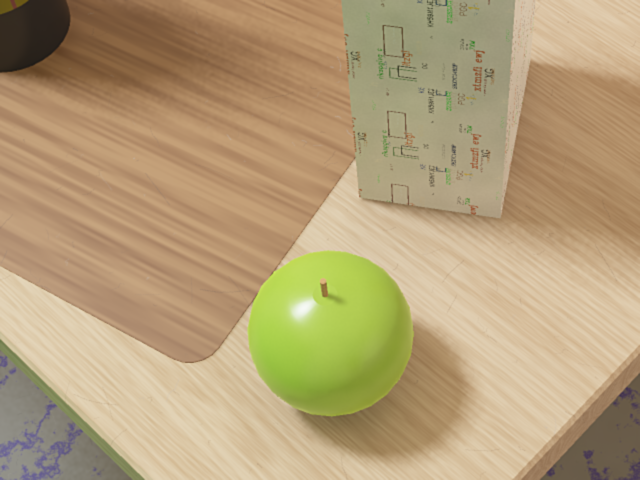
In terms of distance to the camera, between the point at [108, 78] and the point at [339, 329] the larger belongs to the point at [108, 78].
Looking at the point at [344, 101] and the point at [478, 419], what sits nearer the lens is the point at [478, 419].
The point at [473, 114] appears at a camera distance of 21.1 inches.
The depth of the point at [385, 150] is 22.4 inches.
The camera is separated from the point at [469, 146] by 21.8 inches.
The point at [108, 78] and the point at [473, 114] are 8.0 inches apart.
